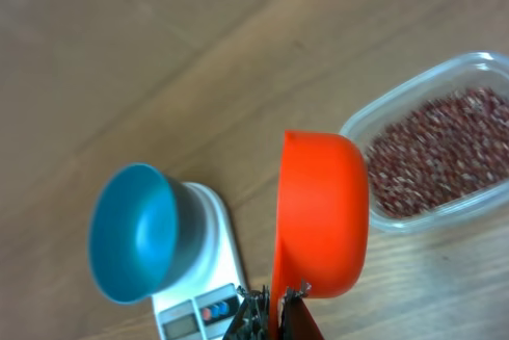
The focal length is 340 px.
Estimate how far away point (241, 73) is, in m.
0.50
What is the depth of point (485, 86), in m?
0.29
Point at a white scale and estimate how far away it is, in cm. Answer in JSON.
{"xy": [195, 307], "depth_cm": 43.4}
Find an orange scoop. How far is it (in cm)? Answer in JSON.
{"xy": [322, 190], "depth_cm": 9.6}
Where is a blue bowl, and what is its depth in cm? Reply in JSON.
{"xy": [146, 221], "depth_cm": 47.6}
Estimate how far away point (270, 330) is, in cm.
7.2
